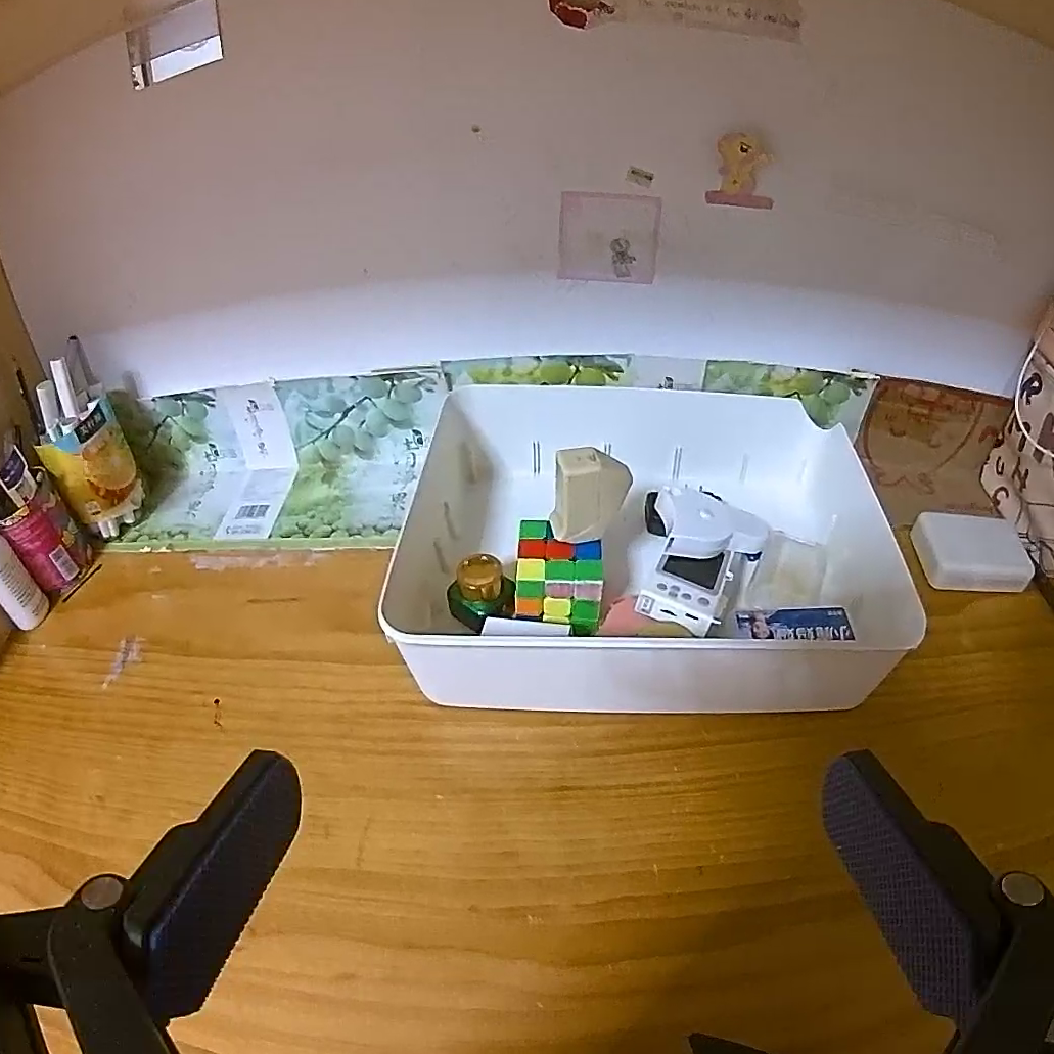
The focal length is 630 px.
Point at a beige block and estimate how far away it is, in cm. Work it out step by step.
Location: (590, 497)
Edges: (588, 540), (594, 447)
Span in pixels = √((594 - 588)² + (540 - 447)²) = 93 px
True span ≈ 5.9 cm
Depth = focal length · true span / span in pixels = 630 · 5.9 / 93 = 40.0 cm
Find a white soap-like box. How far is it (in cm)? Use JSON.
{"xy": [968, 553], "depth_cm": 43.3}
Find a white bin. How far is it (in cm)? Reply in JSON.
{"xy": [636, 676], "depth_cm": 34.1}
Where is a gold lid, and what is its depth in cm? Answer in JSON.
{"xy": [479, 589], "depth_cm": 39.9}
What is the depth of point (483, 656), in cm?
33.1
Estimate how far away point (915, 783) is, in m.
0.339
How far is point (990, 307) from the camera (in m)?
0.411
